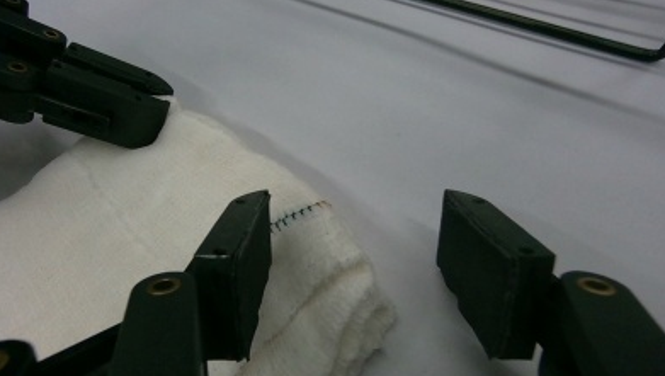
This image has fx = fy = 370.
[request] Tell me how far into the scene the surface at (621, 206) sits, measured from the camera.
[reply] roughly 0.113 m
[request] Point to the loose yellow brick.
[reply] not in frame
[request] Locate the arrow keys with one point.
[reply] no arrow keys in view
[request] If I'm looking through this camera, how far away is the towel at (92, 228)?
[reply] roughly 0.122 m
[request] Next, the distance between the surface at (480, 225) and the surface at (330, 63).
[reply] roughly 0.119 m
